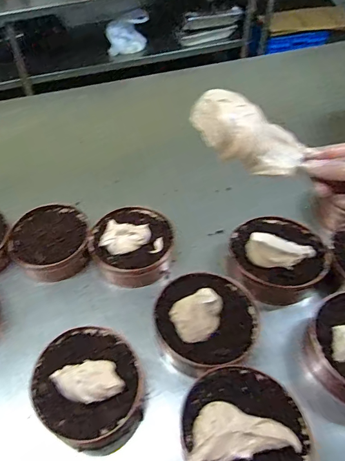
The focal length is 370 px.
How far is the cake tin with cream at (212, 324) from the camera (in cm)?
54.5
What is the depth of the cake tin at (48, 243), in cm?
69.7
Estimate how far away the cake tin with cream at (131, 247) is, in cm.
67.0
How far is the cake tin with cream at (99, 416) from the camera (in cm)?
50.2
